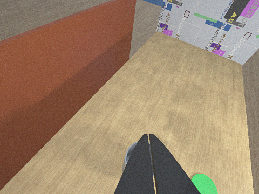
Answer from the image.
Distance the end effector must still advance to draw level with the coaster at pixel (x=204, y=184)? 20.0 centimeters
Vertical misalignment, gripper frame, to the coaster at pixel (x=204, y=184): how much and which way? 28.4 centimeters down
What's the lateral misalignment of the coaster at pixel (x=204, y=184) relative to the jaws? 19.1 centimeters right
